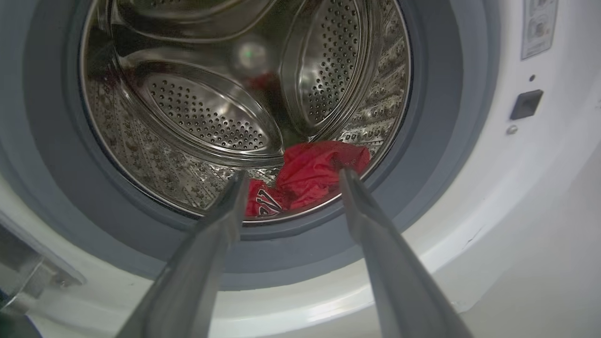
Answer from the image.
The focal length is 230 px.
[INFO] drum in view: yes
[INFO] distance from camera to the point at [264, 236]: 302 millimetres
[INFO] distance from camera to the point at [359, 139]: 511 millimetres
